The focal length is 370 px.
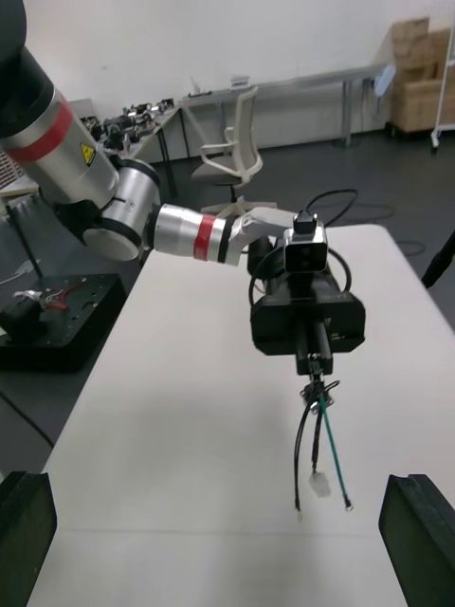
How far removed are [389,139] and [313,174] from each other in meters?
1.402

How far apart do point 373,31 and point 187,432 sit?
4.843m

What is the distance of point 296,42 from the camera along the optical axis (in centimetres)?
402.1

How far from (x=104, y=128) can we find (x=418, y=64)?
328.9 centimetres

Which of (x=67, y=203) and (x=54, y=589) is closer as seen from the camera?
(x=67, y=203)

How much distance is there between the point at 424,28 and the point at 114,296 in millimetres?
4101

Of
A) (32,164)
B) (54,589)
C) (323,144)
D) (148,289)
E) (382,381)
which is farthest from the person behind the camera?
(323,144)

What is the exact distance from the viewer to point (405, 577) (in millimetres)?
84

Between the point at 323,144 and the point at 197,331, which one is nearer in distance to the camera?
the point at 197,331

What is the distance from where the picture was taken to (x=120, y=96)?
4448 millimetres

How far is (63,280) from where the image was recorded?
229.6cm

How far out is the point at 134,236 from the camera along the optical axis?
45.6 centimetres

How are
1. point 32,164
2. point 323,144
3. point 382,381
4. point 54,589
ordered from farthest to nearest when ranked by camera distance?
1. point 323,144
2. point 382,381
3. point 54,589
4. point 32,164

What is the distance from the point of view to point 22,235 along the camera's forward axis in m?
2.551

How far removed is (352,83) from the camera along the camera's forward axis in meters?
4.240

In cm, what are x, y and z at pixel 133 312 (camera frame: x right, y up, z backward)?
(-22.3, -2.0, -93.6)

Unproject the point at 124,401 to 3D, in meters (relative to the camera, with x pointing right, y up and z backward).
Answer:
(-0.182, -0.181, -0.693)

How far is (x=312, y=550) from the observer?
44.6 cm

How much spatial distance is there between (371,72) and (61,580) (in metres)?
4.986

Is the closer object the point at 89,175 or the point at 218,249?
the point at 89,175

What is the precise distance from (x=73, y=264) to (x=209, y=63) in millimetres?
2942

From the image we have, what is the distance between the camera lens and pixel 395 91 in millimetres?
4114

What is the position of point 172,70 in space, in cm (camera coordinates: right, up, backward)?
(-57.8, 269.6, -425.6)
